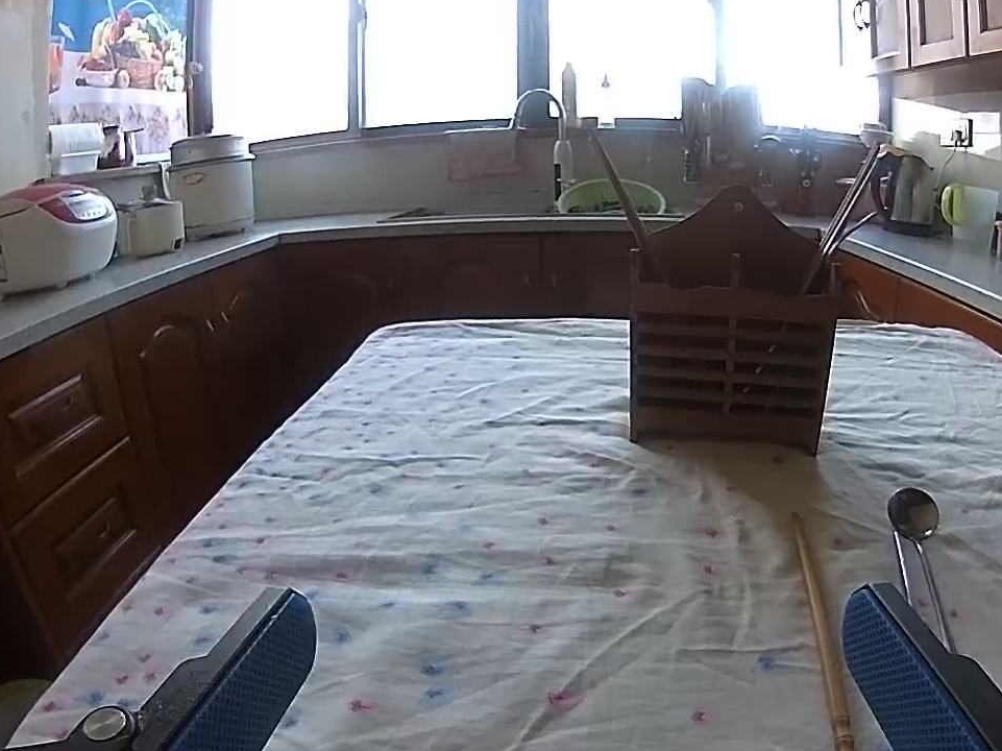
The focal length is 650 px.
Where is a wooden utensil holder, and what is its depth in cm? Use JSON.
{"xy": [734, 362], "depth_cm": 44.9}
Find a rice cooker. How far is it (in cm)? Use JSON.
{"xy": [44, 235], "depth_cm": 90.9}
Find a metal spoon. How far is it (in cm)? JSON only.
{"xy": [913, 512], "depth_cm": 35.0}
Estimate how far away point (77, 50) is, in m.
1.321
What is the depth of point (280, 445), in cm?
46.7
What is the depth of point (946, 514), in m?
0.366
